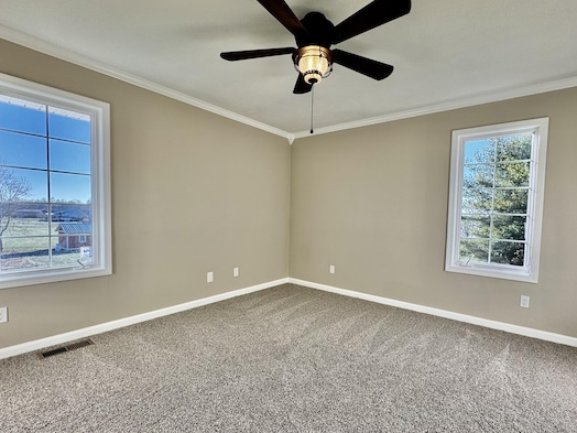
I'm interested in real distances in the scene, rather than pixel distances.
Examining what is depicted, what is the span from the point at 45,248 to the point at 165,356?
56.1 inches

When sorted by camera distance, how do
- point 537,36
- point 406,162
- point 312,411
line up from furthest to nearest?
point 406,162 → point 537,36 → point 312,411

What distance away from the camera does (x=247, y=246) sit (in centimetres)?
432

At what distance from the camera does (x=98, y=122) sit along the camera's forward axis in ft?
9.58

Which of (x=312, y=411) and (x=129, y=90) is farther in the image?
(x=129, y=90)

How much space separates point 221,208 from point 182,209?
564 millimetres

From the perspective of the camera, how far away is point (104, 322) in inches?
115

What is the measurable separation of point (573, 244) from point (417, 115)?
2.09 m

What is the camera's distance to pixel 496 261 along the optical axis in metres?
3.13

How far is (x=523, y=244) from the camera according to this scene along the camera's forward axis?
2952mm

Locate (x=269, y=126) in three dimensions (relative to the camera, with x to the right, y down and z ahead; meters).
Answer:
(-0.27, -1.35, 4.50)

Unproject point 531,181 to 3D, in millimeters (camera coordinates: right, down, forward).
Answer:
(2485, -354, 2893)

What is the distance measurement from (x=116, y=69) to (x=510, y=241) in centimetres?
435

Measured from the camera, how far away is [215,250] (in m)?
3.91

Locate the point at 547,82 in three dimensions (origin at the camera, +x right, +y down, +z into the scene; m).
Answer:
(2.47, -1.27, 2.72)

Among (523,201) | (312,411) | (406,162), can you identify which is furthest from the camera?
(406,162)

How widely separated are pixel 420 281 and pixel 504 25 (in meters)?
2.64

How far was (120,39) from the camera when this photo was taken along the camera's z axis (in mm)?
2396

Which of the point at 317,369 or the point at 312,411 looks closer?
the point at 312,411

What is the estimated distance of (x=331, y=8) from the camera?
1916mm

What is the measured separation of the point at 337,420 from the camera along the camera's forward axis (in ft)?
5.50

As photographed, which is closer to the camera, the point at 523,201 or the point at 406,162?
the point at 523,201

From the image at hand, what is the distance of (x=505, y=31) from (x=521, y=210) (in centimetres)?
182
